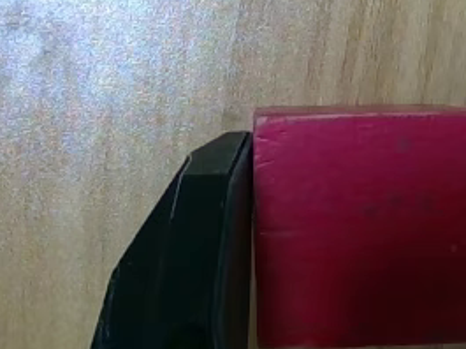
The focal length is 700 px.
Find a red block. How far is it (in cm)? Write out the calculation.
Location: (370, 226)
Edge pixels: (370, 112), (373, 346)
Size in the image = sqrt((373 - 370)**2 + (346 - 112)**2) = 234 px
Real size ~ 3.9 cm
Distance from the camera = focal length * real size / size in the image = 700 * 3.9 / 234 = 11.7 cm
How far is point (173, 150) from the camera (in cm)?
14.3
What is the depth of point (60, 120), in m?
0.14
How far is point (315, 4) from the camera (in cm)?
14.6
